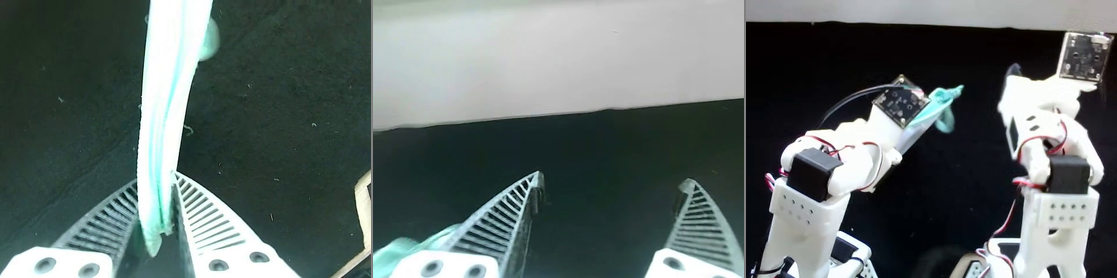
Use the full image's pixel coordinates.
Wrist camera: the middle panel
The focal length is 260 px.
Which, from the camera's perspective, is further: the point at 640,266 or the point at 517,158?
the point at 517,158

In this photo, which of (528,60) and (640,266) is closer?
(640,266)

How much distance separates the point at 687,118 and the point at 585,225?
27.8cm

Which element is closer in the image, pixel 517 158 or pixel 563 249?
pixel 563 249

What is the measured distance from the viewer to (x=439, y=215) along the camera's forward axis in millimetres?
399

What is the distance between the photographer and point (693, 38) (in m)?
0.410

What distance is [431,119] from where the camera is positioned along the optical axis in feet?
1.697

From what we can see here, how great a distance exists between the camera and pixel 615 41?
40.5cm

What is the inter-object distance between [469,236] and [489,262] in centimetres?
1.7

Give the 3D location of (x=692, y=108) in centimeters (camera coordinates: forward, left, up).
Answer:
(49.7, -24.1, 5.8)

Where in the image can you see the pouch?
(396,252)

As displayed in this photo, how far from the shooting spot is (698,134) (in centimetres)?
45.0

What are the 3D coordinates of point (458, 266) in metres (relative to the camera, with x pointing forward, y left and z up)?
(0.074, 0.030, -0.036)

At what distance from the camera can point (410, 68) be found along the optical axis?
0.425 metres

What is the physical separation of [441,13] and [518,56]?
0.118 metres

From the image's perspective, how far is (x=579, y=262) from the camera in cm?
33.2

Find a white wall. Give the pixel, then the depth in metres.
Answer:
(558, 52), 0.414 metres

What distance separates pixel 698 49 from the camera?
16.80 inches

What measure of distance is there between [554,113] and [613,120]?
118 millimetres
